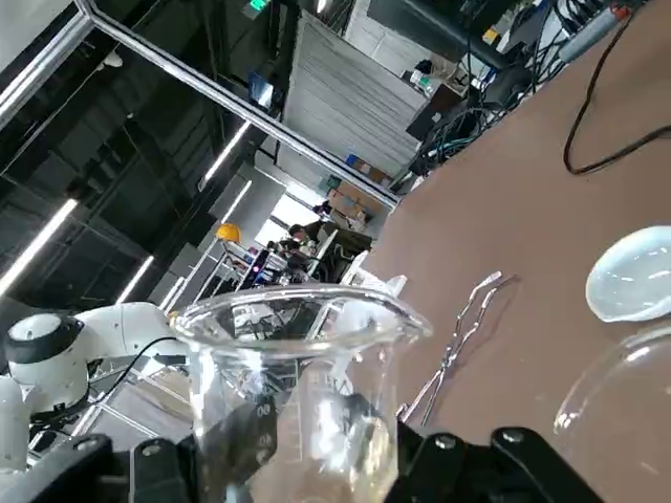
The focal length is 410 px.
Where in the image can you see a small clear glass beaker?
(304, 388)

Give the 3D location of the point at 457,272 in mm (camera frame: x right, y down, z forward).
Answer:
(166, 27, 560)

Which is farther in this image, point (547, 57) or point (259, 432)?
point (547, 57)

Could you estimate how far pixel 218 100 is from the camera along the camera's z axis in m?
1.281

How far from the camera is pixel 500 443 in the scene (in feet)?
0.315

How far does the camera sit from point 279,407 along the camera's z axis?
97 mm

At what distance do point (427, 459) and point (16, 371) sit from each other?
0.635 m

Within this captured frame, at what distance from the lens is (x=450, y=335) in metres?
0.472

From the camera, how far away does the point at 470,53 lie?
1.002 m

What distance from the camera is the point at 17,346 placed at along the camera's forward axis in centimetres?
53.1

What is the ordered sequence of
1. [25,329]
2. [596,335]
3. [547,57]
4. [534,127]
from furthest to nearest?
[547,57], [534,127], [25,329], [596,335]

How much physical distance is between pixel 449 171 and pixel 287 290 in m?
0.880

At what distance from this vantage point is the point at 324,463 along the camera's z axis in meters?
0.098

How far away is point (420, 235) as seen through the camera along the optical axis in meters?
0.842

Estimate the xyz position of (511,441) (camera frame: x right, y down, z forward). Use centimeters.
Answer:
(4.2, 4.5, 9.7)

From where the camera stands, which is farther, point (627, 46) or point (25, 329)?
point (25, 329)

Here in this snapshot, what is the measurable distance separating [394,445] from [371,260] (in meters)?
1.082

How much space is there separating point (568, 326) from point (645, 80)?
28.3cm
